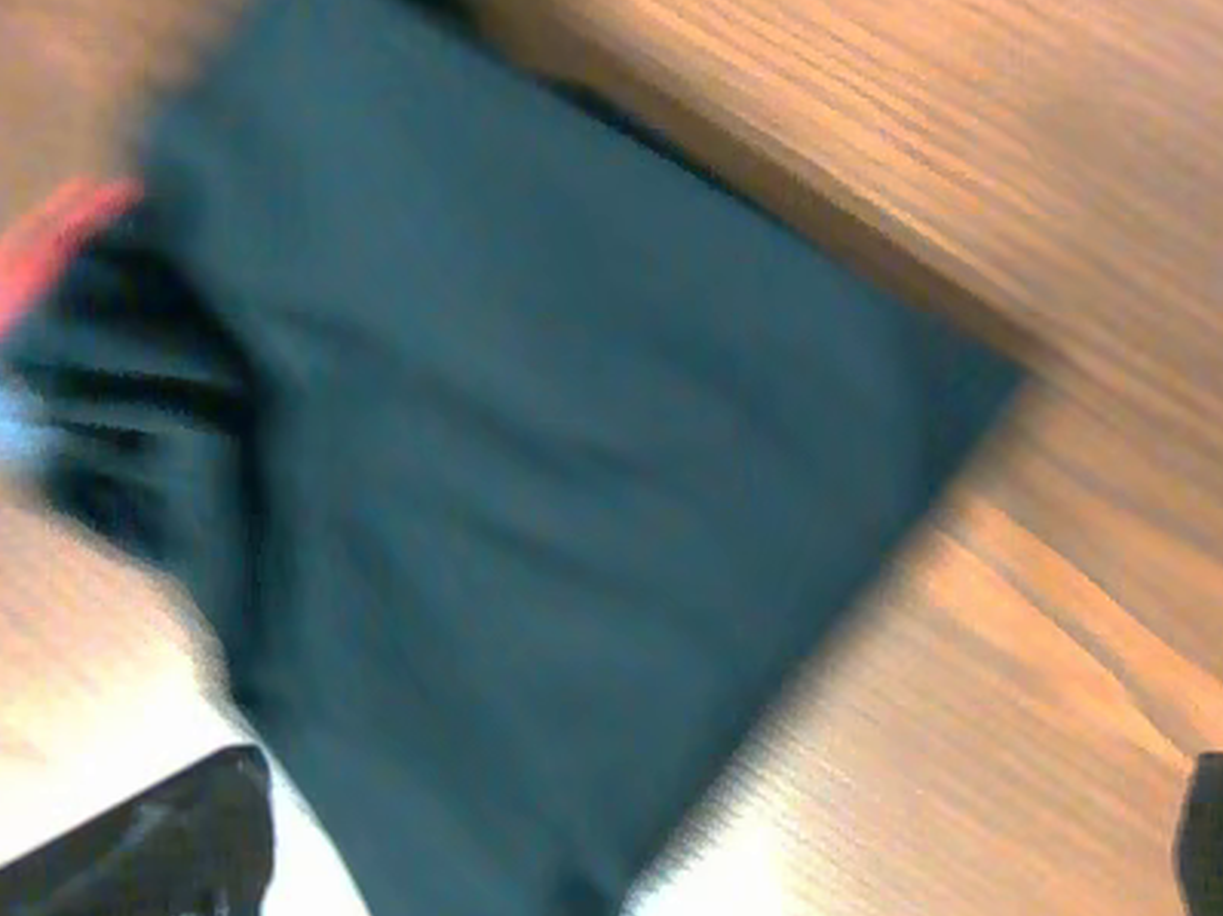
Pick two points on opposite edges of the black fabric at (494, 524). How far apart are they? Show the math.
Physical span ≈ 21.1 cm
Edge pixels: (111, 232), (752, 721)
Span in pixels = √((752 - 111)² + (721 - 232)²) = 806 px
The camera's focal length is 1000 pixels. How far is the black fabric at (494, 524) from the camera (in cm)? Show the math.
Depth = focal length · physical span / span in pixels = 1000 · 21.1 / 806 = 26.2 cm
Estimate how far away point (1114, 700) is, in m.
0.26
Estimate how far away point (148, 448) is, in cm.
26.3
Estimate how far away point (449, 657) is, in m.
0.24
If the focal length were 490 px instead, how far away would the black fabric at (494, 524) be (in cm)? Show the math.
Depth = focal length · physical span / span in pixels = 490 · 21.1 / 806 = 12.8 cm
